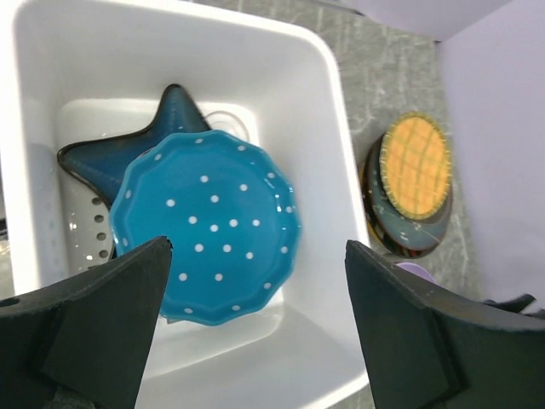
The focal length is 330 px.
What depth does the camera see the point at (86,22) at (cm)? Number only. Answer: 24.9
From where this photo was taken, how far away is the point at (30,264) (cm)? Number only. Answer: 20.8
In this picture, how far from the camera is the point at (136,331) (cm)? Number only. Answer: 11.2
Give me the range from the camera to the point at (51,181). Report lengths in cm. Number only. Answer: 28.7
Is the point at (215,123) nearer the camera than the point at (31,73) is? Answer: nope
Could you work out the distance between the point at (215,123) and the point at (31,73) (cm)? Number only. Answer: 20.8
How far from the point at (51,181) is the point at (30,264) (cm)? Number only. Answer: 10.6
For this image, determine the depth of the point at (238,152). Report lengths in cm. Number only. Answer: 36.4
